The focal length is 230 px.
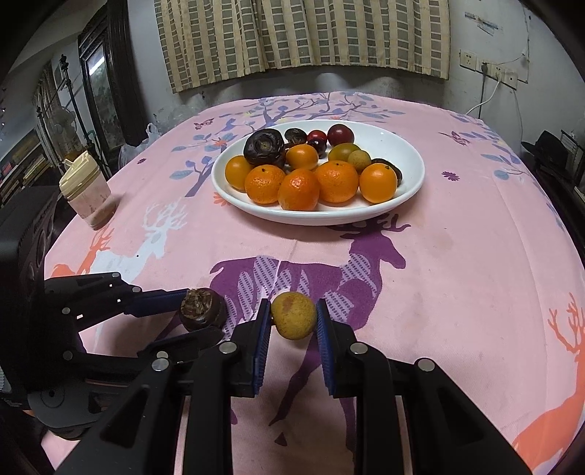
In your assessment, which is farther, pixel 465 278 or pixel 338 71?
pixel 338 71

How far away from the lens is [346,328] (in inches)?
3.70

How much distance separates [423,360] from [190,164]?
1.351 feet

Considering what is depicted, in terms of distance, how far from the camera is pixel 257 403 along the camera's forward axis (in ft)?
0.382

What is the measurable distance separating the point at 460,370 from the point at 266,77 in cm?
124.6

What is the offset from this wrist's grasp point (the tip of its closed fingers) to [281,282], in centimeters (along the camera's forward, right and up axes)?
(4.5, -1.1, 1.0)

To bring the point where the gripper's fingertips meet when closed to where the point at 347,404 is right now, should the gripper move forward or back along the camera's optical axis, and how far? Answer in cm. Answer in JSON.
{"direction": "back", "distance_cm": 1.9}

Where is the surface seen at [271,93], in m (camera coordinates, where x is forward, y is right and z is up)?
(0.947, -0.115, 0.794)

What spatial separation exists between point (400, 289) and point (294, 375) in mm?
99

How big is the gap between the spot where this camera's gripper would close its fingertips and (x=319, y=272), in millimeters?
52

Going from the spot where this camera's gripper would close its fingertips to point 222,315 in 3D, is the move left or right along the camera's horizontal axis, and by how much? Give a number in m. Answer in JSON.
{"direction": "left", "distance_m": 0.053}

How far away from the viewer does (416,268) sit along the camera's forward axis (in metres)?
0.164

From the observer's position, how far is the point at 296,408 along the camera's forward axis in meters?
0.112

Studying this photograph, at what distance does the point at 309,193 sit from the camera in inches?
7.29

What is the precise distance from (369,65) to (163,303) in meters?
1.102

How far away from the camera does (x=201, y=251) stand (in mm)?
205

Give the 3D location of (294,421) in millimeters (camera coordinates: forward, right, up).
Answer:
(107, 0, -104)

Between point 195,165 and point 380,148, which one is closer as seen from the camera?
point 380,148

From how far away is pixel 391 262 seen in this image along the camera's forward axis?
0.565ft

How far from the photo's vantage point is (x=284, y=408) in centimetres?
11.3

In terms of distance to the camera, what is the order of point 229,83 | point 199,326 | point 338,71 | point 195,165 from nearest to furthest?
point 199,326
point 195,165
point 338,71
point 229,83

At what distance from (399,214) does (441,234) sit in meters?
0.047

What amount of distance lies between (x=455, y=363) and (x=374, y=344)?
6.3 centimetres

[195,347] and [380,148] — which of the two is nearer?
[195,347]

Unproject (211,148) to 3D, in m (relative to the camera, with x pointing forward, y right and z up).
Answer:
(0.378, -0.158, 0.191)

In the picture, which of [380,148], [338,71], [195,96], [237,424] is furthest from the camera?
[195,96]

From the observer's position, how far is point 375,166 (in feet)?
0.628
